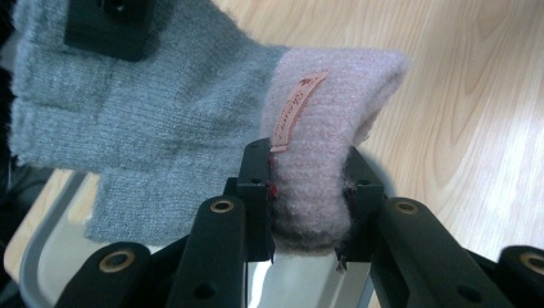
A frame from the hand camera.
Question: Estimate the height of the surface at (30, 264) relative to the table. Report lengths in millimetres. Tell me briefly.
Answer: Its height is 84 mm.

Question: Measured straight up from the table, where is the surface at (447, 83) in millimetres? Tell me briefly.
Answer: It's 0 mm up.

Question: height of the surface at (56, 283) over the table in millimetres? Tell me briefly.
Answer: Its height is 67 mm.

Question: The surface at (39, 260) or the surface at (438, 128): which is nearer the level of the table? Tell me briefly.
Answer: It's the surface at (438, 128).

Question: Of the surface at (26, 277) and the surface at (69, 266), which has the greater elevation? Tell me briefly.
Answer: The surface at (26, 277) is higher.

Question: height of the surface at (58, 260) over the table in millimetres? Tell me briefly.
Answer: Its height is 65 mm.

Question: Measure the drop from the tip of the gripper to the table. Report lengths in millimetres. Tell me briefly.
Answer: The drop is 145 mm.

